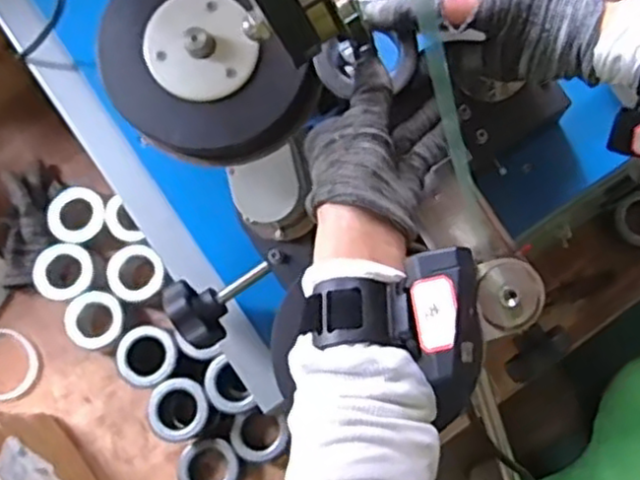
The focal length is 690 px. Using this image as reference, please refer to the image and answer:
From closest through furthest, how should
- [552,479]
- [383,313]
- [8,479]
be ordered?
[383,313] → [8,479] → [552,479]

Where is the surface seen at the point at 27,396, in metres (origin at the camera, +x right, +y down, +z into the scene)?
(-0.340, 0.189, 0.921)

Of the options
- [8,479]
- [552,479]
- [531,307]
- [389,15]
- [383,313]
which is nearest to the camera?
[383,313]

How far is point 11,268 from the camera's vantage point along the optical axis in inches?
36.51

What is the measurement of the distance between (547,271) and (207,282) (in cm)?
37.6

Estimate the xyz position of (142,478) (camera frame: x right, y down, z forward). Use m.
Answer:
(-0.199, 0.279, 0.867)

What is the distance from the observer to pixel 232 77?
0.462 meters

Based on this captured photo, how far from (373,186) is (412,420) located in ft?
0.432

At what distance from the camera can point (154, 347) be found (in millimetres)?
822

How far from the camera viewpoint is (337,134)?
411mm

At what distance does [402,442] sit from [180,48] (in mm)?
283

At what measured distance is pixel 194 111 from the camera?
464mm

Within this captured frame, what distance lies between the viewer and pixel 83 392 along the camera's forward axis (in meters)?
0.906

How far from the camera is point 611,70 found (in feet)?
1.328

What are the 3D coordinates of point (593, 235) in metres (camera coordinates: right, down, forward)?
(0.333, -0.006, 0.794)

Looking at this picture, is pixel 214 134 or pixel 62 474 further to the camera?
pixel 62 474

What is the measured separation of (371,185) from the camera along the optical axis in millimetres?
395

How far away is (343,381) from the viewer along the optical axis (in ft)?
1.159

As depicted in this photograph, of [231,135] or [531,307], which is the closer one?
[231,135]

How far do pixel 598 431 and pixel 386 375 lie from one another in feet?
2.097

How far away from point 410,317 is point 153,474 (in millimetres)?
601

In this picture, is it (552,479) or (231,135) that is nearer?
(231,135)

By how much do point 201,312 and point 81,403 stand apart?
0.358m
